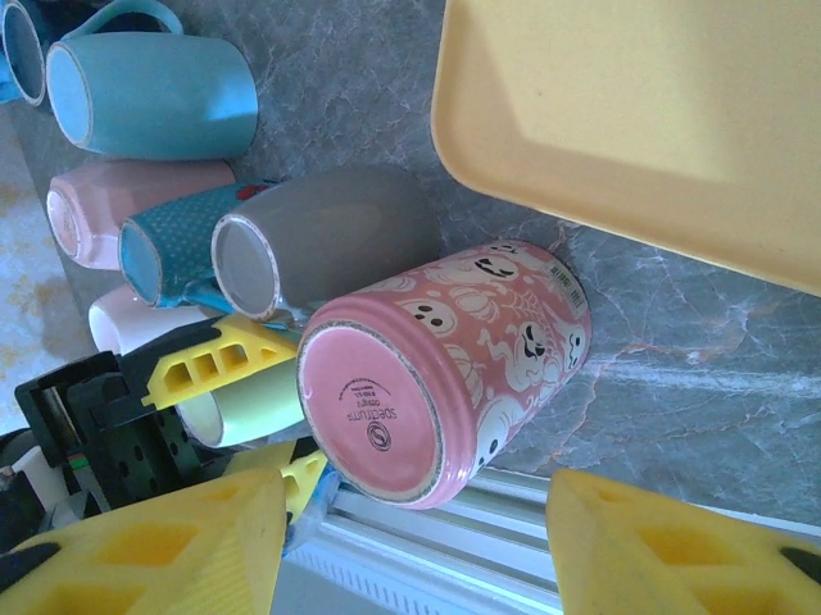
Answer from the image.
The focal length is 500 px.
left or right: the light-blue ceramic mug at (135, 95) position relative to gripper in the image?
left

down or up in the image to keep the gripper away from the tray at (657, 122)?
down

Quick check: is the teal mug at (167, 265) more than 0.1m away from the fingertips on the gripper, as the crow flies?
yes

